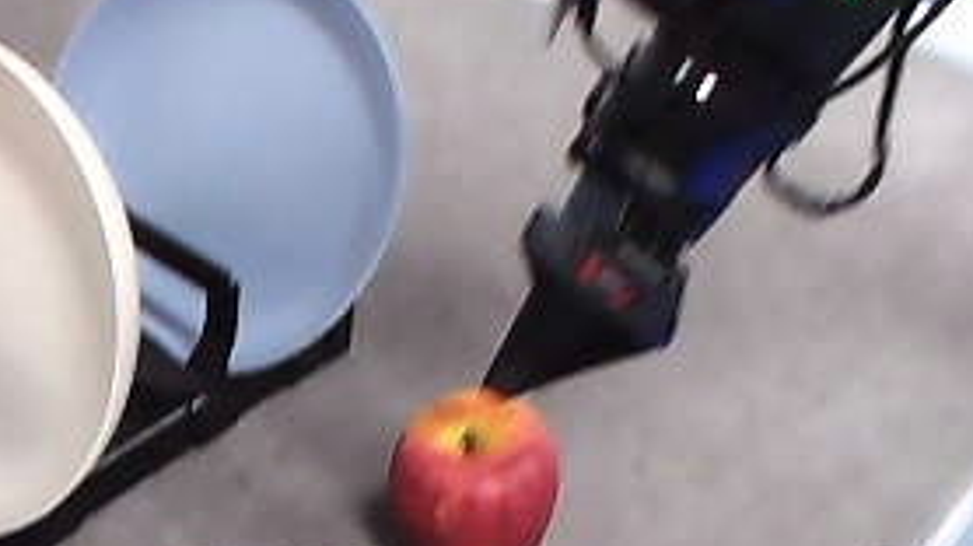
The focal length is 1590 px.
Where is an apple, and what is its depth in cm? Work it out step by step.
Location: (474, 460)
Edges: (390, 486), (558, 486)
Apparent span = 558 - 390 = 168 px
Actual span ≈ 6.9 cm
Depth = focal length · actual span / apparent span = 1590 · 6.9 / 168 = 65.3 cm
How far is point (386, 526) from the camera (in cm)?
69.2
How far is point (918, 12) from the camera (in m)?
0.561
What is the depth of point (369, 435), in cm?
73.3
